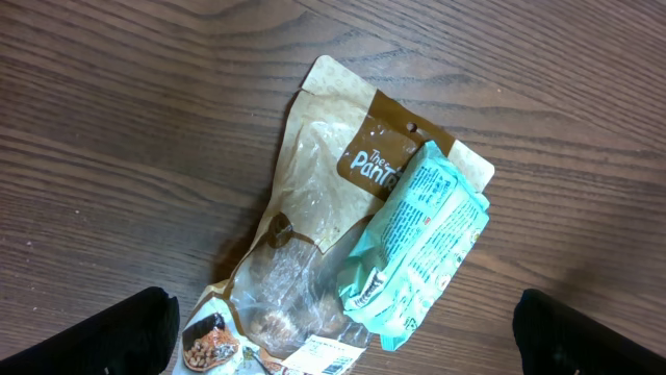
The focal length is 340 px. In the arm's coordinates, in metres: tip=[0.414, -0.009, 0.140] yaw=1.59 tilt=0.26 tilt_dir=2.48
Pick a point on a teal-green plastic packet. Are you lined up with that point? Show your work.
Teal-green plastic packet: pixel (412, 248)
Where the gripper would land: (301, 195)
Gap right in the image: about 0.068 m
Gap up in the image: about -0.033 m
Image right, in the arm's axes = (cos(yaw), sin(yaw)) = (cos(1.59), sin(1.59)) = (-0.019, 1.000)
Image up, in the arm's axes = (-sin(yaw), cos(yaw)) = (-1.000, -0.019)
Move = gap right * image right + gap up * image up = 0.068 * (-0.019, 1.000) + (-0.033) * (-1.000, -0.019) = (0.032, 0.069) m
Goal = tip + move = (0.414, -0.009) + (0.032, 0.069) = (0.446, 0.060) m
Distance to move = sqrt(0.032^2 + 0.069^2) = 0.076 m
Lined up (within 0.02 m)? 0.076 >= 0.02, so no
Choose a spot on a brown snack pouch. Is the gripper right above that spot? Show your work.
Brown snack pouch: pixel (355, 135)
Where the gripper would land: (301, 195)
Gap right in the image: about 0.036 m
Gap up in the image: about 0.035 m
Image right, in the arm's axes = (cos(yaw), sin(yaw)) = (cos(1.59), sin(1.59)) = (-0.019, 1.000)
Image up, in the arm's axes = (-sin(yaw), cos(yaw)) = (-1.000, -0.019)
Move = gap right * image right + gap up * image up = 0.036 * (-0.019, 1.000) + 0.035 * (-1.000, -0.019) = (-0.036, 0.035) m
Goal = tip + move = (0.414, -0.009) + (-0.036, 0.035) = (0.378, 0.026) m
Distance to move = sqrt((-0.036)^2 + 0.035^2) = 0.050 m
Lined up (within 0.02 m)? 0.050 >= 0.02, so no
